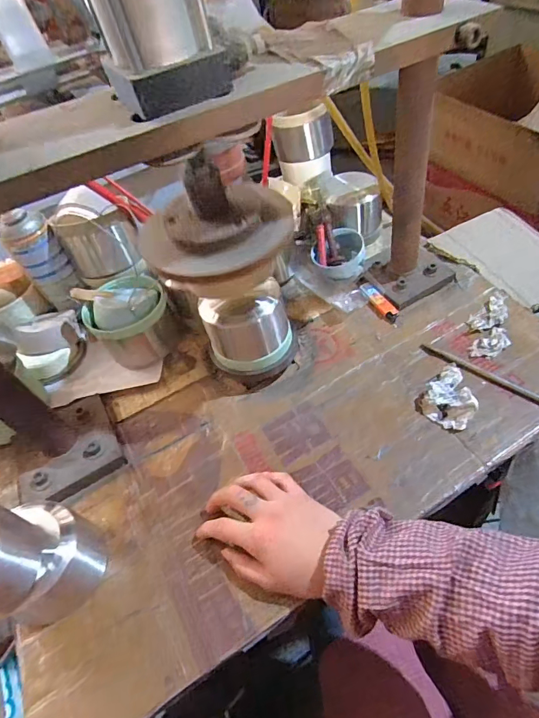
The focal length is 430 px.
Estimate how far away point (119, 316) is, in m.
0.57
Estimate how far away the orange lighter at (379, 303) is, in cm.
66.3
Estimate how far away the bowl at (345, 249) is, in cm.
70.4
